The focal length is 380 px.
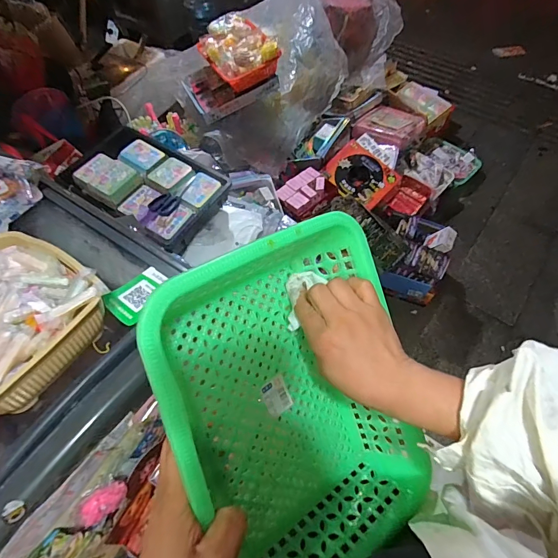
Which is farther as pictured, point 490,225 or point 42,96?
point 490,225

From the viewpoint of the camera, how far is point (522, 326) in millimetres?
1526

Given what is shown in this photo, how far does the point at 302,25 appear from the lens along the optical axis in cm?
145.5

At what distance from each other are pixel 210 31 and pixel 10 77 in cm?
68.7

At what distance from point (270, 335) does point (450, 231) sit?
3.956 feet

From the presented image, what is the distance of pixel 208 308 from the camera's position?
0.342 metres

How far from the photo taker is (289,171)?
4.854ft

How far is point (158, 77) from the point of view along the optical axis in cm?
168.0

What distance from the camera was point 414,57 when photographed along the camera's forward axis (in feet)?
7.651

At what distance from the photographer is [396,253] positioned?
1306 millimetres

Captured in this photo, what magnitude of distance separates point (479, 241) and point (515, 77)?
1.246 m

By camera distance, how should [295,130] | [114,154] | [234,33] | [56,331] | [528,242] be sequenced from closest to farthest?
[56,331]
[114,154]
[234,33]
[295,130]
[528,242]

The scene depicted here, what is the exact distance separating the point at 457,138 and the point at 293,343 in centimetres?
203.4

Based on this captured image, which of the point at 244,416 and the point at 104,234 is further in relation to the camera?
the point at 104,234

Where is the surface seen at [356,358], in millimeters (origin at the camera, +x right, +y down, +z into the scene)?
(68, 70, 330)

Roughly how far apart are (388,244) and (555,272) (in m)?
0.903

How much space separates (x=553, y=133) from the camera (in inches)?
77.86

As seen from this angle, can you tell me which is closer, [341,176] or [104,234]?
[104,234]

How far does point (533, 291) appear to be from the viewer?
1590 millimetres

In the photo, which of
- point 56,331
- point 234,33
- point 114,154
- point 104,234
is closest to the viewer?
point 56,331

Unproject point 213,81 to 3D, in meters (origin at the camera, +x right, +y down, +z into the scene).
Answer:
(-0.246, -0.742, 1.427)

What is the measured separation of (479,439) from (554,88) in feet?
8.654

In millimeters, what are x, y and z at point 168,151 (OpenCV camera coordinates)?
(-328, -379, 1130)
